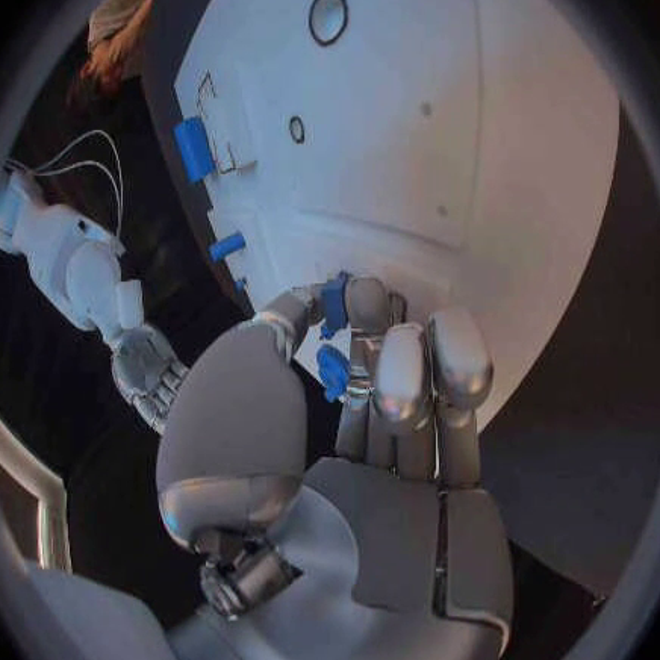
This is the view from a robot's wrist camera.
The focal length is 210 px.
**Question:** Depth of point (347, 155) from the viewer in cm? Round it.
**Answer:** 9 cm

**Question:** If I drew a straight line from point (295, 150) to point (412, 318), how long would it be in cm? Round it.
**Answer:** 11 cm

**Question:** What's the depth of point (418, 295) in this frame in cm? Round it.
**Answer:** 10 cm

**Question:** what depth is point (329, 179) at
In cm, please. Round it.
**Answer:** 10 cm

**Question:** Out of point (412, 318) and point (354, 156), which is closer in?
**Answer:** point (354, 156)

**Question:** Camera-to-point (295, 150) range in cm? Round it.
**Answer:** 11 cm

